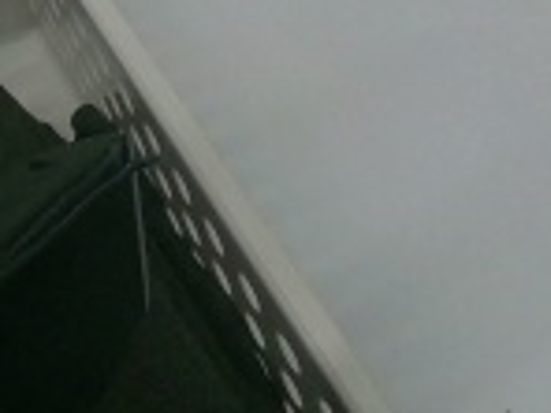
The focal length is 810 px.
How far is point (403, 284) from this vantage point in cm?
23.9

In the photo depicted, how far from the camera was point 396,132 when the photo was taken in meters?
0.270

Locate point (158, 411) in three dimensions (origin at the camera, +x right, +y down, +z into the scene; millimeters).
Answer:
(-19, 35, 152)

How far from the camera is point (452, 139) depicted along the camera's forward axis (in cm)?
26.5

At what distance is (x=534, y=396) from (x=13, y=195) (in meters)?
0.169

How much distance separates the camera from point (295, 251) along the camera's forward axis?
9.84 inches

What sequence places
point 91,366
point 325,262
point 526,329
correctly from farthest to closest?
point 325,262 > point 526,329 > point 91,366

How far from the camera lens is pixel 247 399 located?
15.6 centimetres

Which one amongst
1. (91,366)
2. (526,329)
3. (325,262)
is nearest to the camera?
(91,366)

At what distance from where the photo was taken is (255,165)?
269mm

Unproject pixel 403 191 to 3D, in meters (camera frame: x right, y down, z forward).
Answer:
(0.041, -0.005, 0.256)

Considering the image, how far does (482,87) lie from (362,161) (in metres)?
0.052

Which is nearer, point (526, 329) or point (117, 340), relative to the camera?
point (117, 340)

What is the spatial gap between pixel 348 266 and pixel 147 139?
7.7 centimetres

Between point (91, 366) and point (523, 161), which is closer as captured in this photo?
point (91, 366)

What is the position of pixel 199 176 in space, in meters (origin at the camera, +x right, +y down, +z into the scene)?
(-0.014, -0.006, 0.165)

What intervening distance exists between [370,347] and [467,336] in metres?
0.027

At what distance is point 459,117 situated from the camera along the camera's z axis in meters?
0.270

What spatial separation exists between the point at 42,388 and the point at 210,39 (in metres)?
0.238

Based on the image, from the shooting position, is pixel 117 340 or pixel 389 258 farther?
pixel 389 258

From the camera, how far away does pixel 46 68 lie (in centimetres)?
30.1

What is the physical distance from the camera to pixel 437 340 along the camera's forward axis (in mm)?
227
